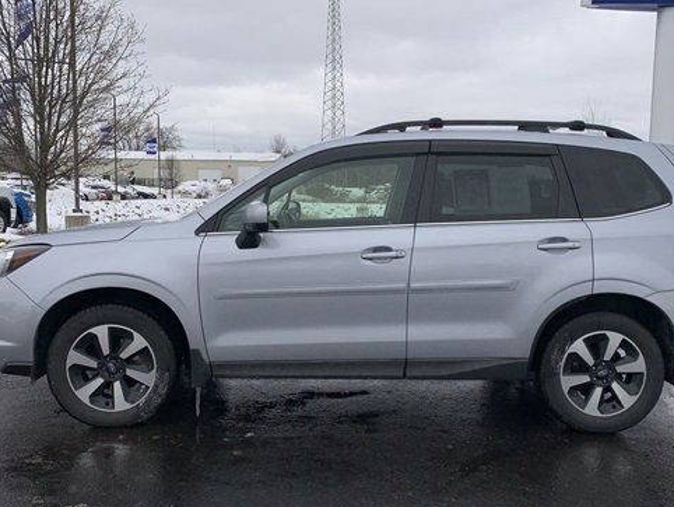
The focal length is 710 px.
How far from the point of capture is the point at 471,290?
4.23 m

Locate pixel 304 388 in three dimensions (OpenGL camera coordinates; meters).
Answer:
(-0.25, -1.04, -5.44)

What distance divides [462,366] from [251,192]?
1.69 meters

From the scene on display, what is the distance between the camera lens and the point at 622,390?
430 cm

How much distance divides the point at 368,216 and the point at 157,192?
192 ft

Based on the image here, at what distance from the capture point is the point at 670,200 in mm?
4327

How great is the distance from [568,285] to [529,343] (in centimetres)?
43

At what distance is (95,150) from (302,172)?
1031cm

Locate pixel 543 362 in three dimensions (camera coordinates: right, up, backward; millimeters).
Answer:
(1288, -677, -4355)

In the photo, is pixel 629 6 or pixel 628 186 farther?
pixel 629 6

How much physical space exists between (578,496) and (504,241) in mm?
1500

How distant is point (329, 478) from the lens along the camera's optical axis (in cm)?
380

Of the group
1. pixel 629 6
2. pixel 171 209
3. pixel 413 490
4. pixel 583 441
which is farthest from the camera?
pixel 171 209

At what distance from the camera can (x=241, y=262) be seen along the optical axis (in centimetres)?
430

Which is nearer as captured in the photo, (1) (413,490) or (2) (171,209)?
(1) (413,490)

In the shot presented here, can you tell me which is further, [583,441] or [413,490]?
[583,441]

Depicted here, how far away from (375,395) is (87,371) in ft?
6.68

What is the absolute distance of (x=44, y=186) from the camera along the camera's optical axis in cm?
1340

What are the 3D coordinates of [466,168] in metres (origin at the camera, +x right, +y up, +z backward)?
(0.82, 0.53, -4.44)

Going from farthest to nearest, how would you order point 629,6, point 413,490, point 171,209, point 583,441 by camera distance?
1. point 171,209
2. point 629,6
3. point 583,441
4. point 413,490

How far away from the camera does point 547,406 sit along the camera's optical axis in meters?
4.71

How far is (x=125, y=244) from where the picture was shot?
4408 mm

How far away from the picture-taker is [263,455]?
4117 mm
